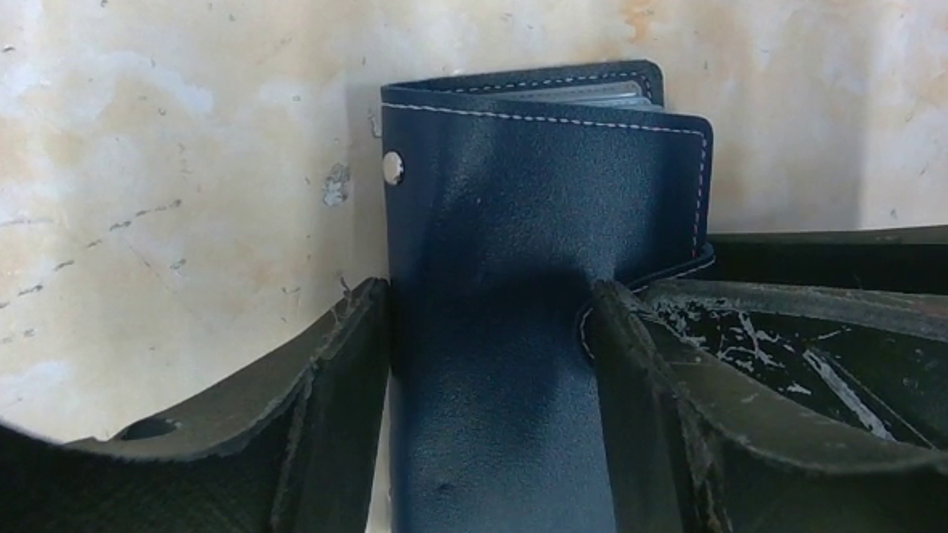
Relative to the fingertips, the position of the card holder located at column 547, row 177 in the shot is higher.
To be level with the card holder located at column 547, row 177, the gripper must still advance 16 mm.
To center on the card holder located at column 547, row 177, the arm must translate right.
